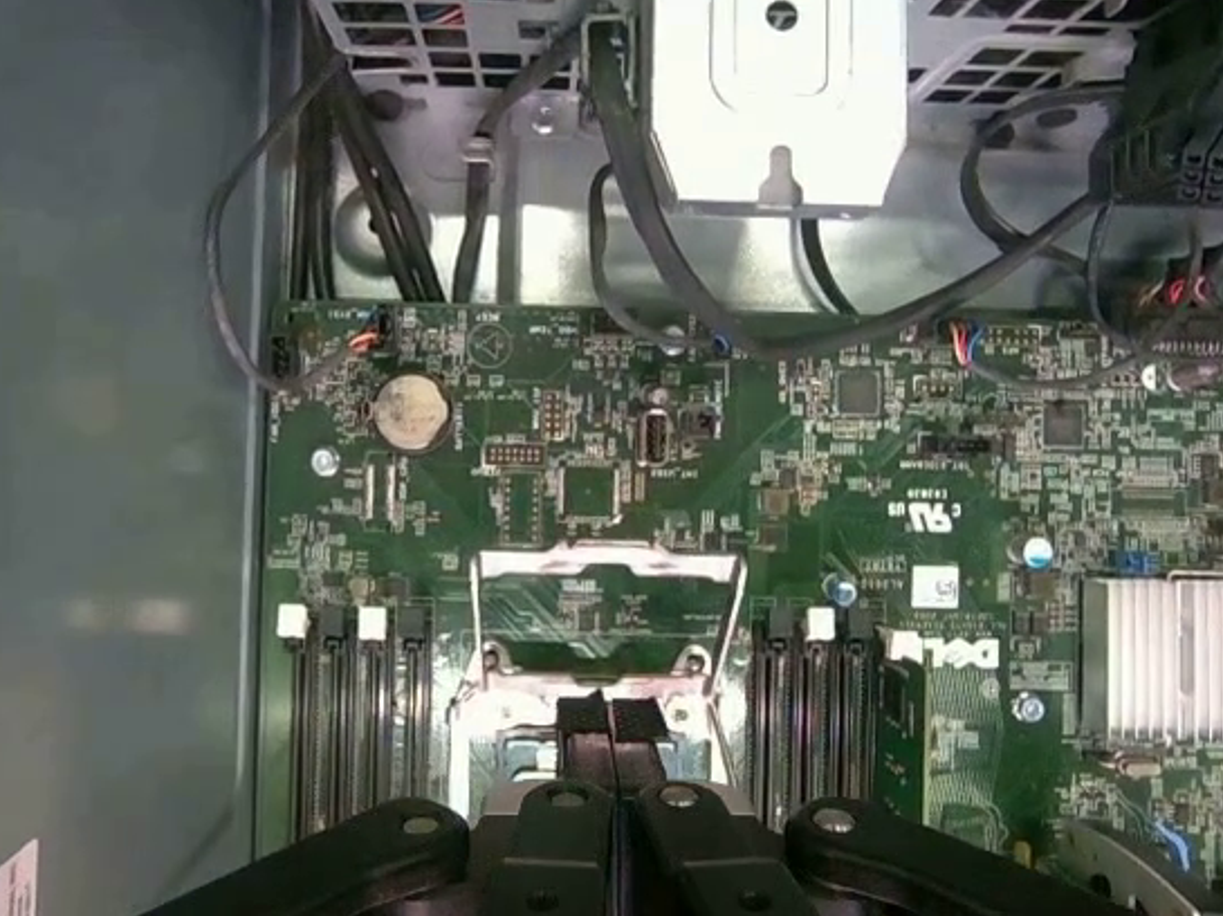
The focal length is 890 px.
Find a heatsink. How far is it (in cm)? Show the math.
Position in the image: (1174, 652)
Opposite edges: (1175, 582), (1175, 742)
Apparent size = 742 - 582 = 160 px
Actual size ≈ 4.3 cm
Distance = focal length × actual size / apparent size = 890 × 4.3 / 160 = 23.9 cm
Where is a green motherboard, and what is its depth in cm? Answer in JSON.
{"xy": [865, 562], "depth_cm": 24.6}
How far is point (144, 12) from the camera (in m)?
0.17
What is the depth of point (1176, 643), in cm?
23.8
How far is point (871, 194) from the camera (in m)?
0.17
